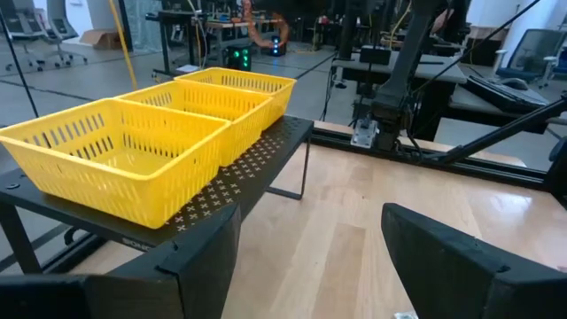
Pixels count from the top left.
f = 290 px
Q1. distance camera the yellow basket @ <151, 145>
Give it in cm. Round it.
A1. ~31 centimeters

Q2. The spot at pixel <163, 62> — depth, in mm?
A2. ~4933 millimeters

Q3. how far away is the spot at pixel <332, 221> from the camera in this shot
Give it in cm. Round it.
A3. ~49 centimeters

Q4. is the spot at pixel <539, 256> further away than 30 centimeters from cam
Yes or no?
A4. yes

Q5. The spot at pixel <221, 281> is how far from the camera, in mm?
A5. ~84 millimeters

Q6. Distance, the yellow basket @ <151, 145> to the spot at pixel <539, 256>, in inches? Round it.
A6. ~23 inches

